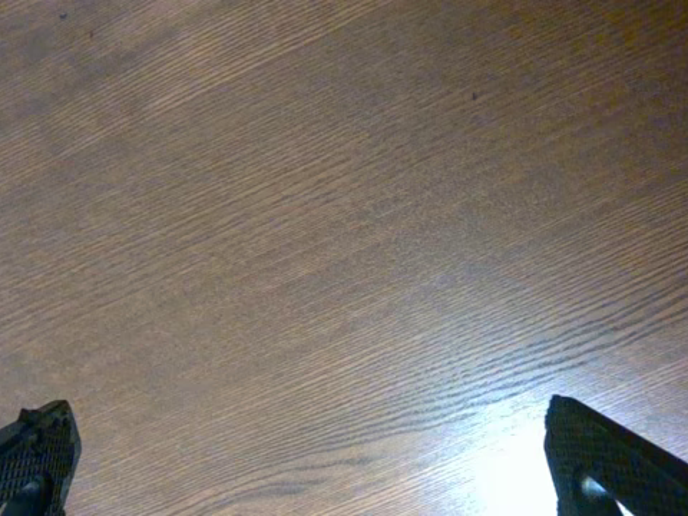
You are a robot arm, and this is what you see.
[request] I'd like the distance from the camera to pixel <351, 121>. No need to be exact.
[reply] 31 centimetres
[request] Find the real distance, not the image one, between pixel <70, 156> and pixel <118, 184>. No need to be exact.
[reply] 4 centimetres
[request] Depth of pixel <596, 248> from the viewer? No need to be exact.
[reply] 32 centimetres
